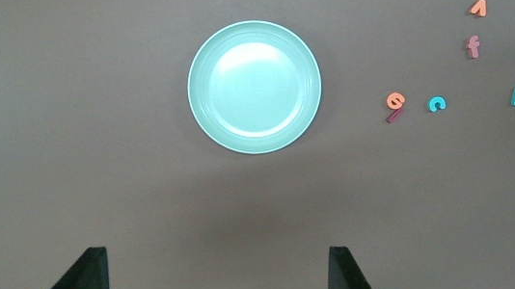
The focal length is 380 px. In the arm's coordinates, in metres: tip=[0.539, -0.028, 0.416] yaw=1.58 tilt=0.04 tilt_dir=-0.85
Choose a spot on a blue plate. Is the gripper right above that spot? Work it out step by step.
Blue plate: pixel (254, 75)
Where the gripper would land: (245, 123)
Offset right in the image ≈ 0.016 m
Offset up in the image ≈ 0.073 m
Image right, in the arm's axes = (cos(yaw), sin(yaw)) = (cos(1.58), sin(1.58)) = (-0.009, 1.000)
Image up, in the arm's axes = (-sin(yaw), cos(yaw)) = (-1.000, -0.009)
Move = offset right * image right + offset up * image up = 0.016 * (-0.009, 1.000) + 0.073 * (-1.000, -0.009) = (-0.073, 0.015) m
Target = tip + move = (0.539, -0.028) + (-0.073, 0.015) = (0.466, -0.013) m
Length of the move = sqrt((-0.073)^2 + 0.015^2) = 0.075 m
Lined up (within 0.02 m)? 0.075 >= 0.02, so no
